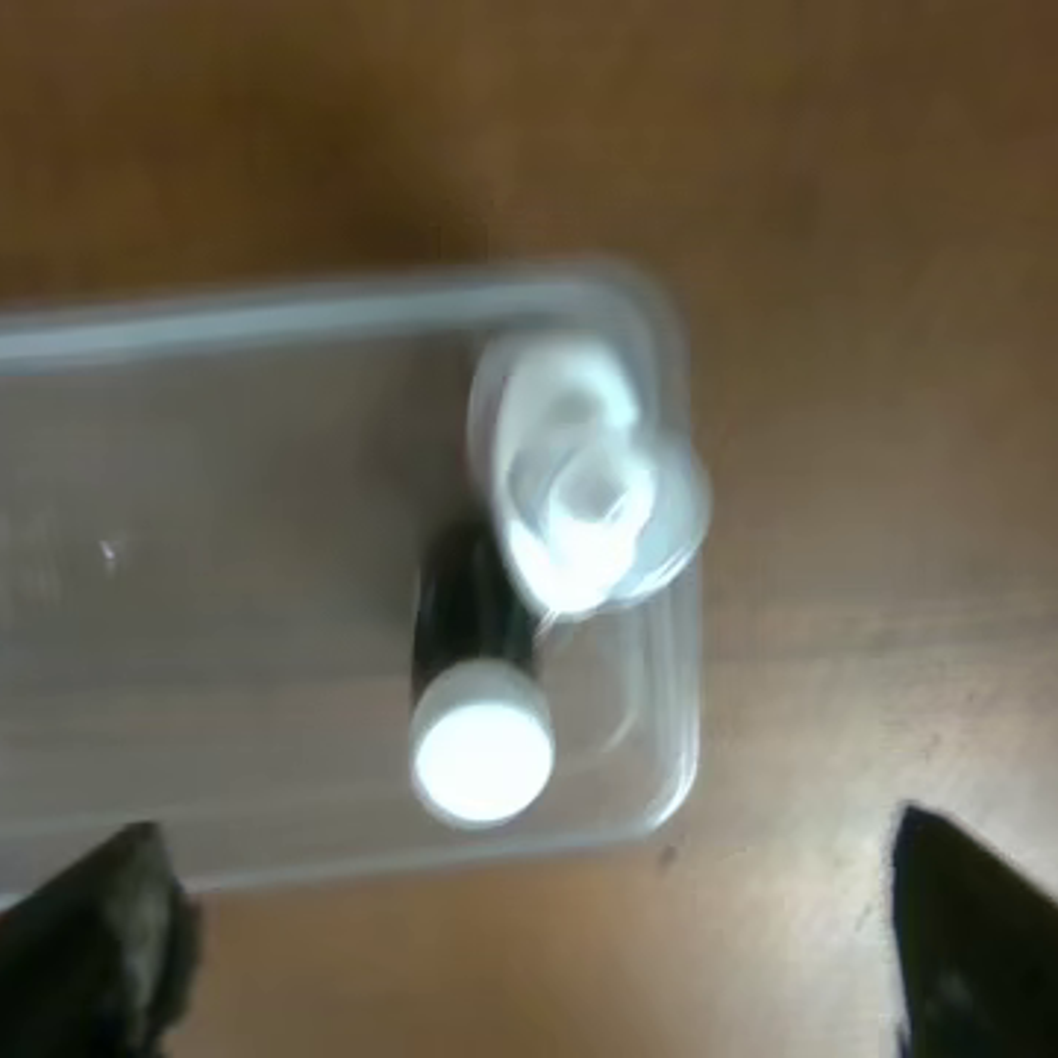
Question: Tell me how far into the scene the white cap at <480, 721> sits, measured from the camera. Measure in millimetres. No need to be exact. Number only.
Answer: 200

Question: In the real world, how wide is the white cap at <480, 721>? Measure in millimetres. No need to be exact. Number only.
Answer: 29

